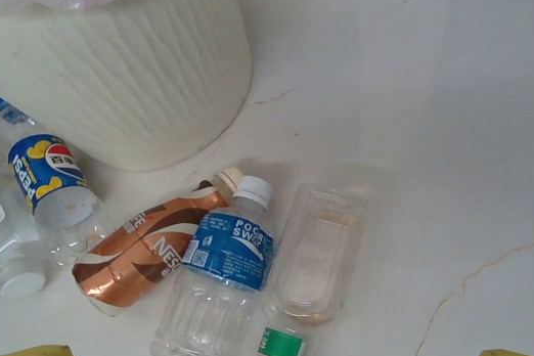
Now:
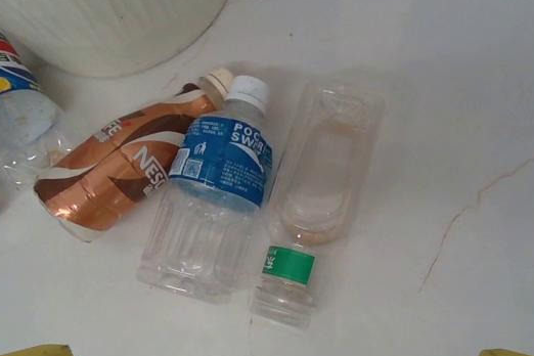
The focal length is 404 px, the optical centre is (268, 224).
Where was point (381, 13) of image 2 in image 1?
[375, 115]
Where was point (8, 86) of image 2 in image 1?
[60, 184]
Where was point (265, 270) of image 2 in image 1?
[260, 349]
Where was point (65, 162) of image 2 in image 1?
[98, 249]
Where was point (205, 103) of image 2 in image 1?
[216, 198]
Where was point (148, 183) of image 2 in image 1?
[165, 267]
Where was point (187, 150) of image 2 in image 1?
[197, 242]
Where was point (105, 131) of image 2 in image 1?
[132, 223]
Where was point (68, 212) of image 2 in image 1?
[97, 292]
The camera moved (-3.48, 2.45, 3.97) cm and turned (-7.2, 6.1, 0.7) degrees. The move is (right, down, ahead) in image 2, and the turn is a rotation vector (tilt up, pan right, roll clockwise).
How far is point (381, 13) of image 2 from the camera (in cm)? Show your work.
In image 1: (375, 115)
Lens distortion: small
With the camera's turn undone = (375, 115) rotated by (7.2, -6.1, -0.7) degrees = (332, 60)
Parallax in x = 332 - 381 = -49 px
Pixels from centre = 332 - 268 = 64 px
Depth = (focal length × move right - pixels from centre × move ahead) / parallax = (404 × (-3.48) - 64 × 3.97) / (-49) = (-1405.92 - 254.08) / (-49) = -1660 / (-49) = 33.9 cm
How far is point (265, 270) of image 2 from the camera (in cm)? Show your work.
In image 1: (260, 349)
Lens distortion: small
With the camera's turn undone = (260, 349) rotated by (7.2, -6.1, -0.7) degrees = (219, 296)
Parallax in x = 219 - 265 = -46 px
Pixels from centre = 219 - 268 = -49 px
Depth = (focal length × move right - pixels from centre × move ahead) / parallax = (404 × (-3.48) - (-49) × 3.97) / (-46) = (-1405.92 - (-194.53)) / (-46) = -1211.39 / (-46) = 26.3 cm
